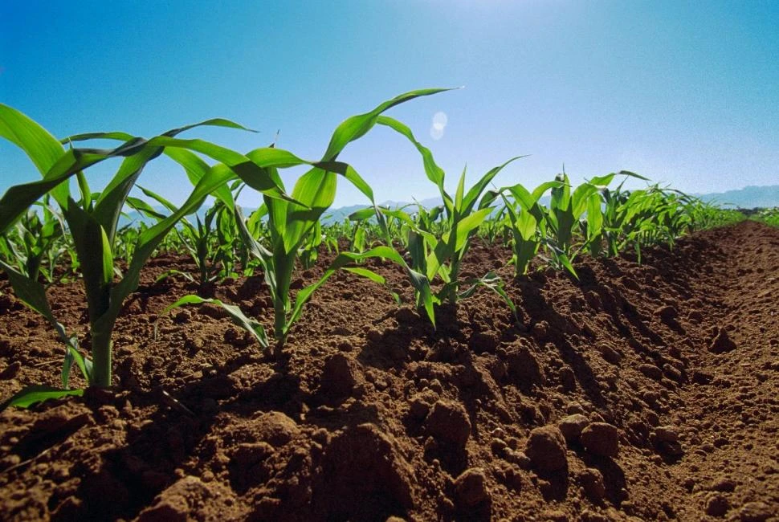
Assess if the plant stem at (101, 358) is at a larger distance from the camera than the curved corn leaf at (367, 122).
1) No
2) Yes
1
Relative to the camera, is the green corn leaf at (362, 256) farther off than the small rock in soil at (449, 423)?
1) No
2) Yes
2
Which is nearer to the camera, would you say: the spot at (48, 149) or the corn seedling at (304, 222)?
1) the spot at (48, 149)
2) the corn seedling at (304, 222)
1
